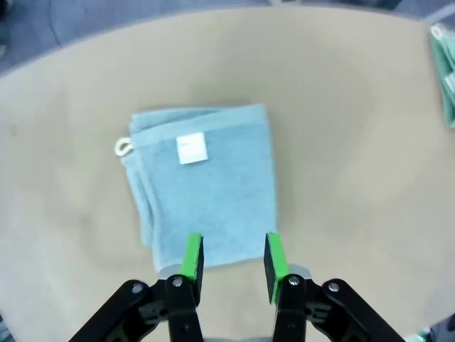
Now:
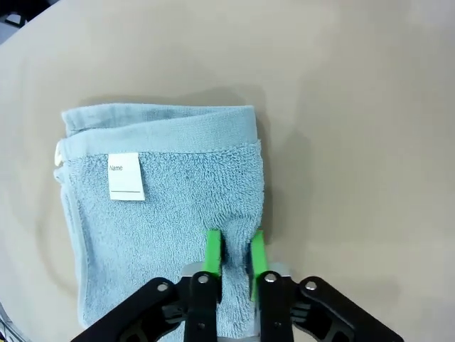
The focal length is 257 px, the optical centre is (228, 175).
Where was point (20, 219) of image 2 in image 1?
[58, 217]
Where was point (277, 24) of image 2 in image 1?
[265, 62]
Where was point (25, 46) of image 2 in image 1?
[62, 68]
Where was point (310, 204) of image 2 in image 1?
[292, 149]
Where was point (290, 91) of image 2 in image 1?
[275, 95]
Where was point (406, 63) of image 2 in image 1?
[328, 75]
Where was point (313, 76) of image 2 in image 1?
[285, 87]
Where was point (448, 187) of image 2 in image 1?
[359, 131]
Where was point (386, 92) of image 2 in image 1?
[319, 91]
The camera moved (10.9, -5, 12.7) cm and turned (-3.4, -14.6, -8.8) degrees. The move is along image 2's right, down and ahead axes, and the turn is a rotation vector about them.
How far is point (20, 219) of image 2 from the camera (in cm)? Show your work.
In image 1: (58, 217)
Lens distortion: too large to triangulate
Depth ≈ 26.7 cm
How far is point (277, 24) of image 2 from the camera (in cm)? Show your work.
In image 1: (265, 62)
Lens distortion: too large to triangulate
Depth ≈ 13.5 cm
